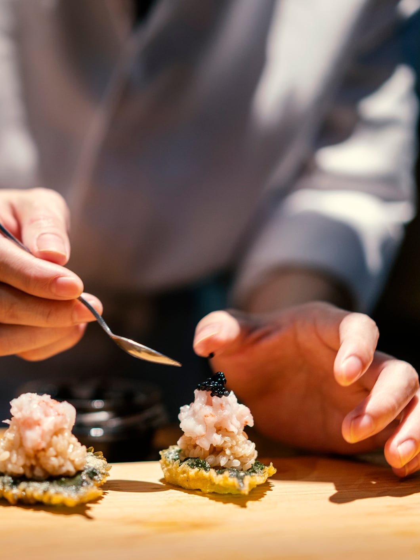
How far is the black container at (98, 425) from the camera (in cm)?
74.2
